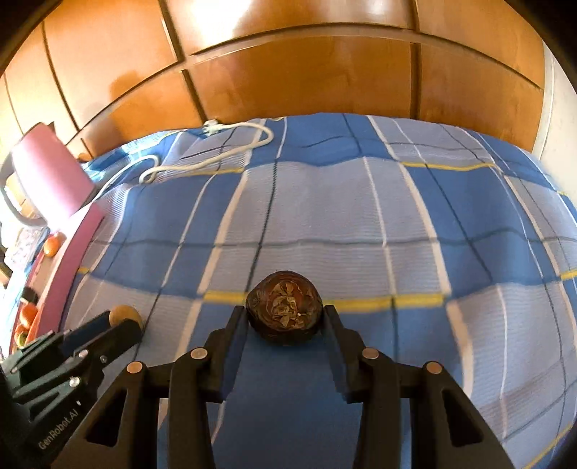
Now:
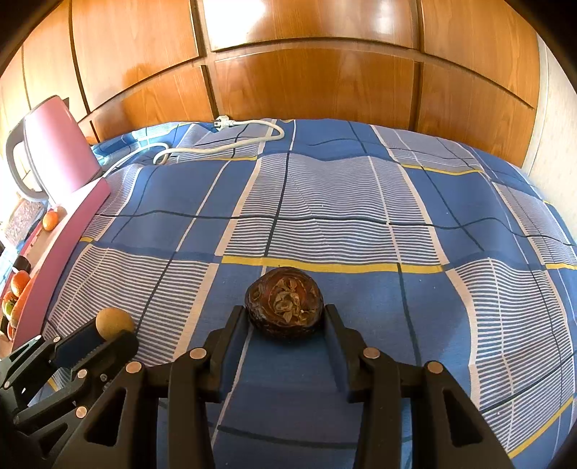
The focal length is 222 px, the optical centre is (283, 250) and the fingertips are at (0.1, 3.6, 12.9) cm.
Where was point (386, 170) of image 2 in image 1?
[384, 173]
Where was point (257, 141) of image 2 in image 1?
[243, 150]
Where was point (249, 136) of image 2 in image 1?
[235, 145]
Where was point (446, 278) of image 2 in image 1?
[445, 316]
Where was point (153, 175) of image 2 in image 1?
[140, 196]
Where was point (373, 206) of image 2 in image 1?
[369, 222]
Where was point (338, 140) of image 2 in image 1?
[331, 140]
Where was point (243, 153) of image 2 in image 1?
[229, 165]
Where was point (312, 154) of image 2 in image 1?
[304, 159]
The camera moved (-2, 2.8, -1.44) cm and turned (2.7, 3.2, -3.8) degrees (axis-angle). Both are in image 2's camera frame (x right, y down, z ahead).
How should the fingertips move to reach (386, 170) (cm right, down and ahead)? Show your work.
In image 1: (384, 173)
Lens distortion: too large to triangulate
Depth by eye ≈ 20.7 cm
Right of the camera ≈ 10.9 cm
Down from the camera ≈ -8.5 cm
From the fingertips = (right, down, depth) - fingertips = (10.9, -8.5, 20.7) - (0.1, 3.6, 12.9) = (10.8, -12.1, 7.8) cm
Between the fingers? no
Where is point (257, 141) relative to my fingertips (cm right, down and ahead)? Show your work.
In image 1: (243, 150)
Lens distortion: small
Corrected for the turn = (243, 150) rotated by (-2.7, -3.2, 3.8) degrees = (237, 159)
Shift in x = 237 - 257 = -20 px
Pixels from centre = 237 - 283 = -46 px
Depth = (focal length × move right - pixels from centre × move ahead) / shift = (222 × (-2) - (-46) × (-1.44)) / (-20) = (-444 - 66.24) / (-20) = -510.24 / (-20) = 25.5 cm
Right of the camera ≈ -3.3 cm
Down from the camera ≈ -13.8 cm
From the fingertips = (right, down, depth) - fingertips = (-3.3, -13.8, 25.5) - (0.1, 3.6, 12.9) = (-3.4, -17.4, 12.6) cm
Between the fingers? no
